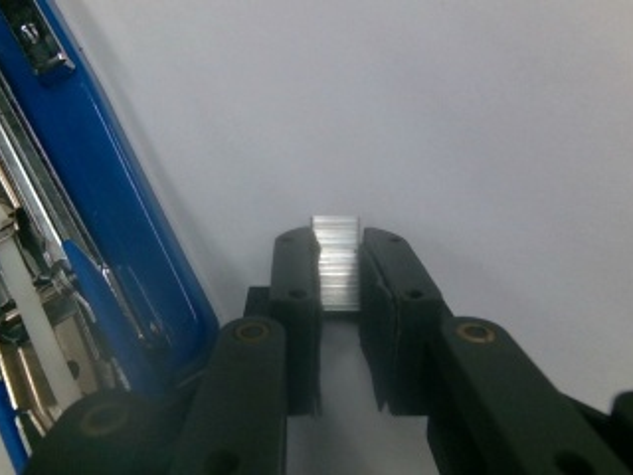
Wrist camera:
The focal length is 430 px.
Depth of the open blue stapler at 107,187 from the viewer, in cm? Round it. Approx. 11 centimeters
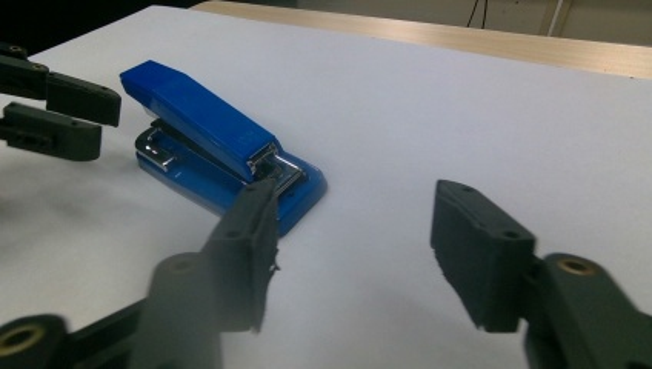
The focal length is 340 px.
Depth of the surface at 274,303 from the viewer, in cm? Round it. Approx. 14 centimeters
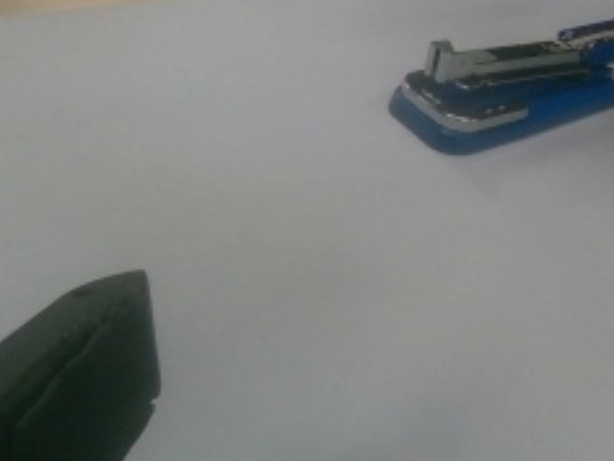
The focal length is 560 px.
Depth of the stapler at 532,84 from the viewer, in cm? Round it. Approx. 28 centimeters
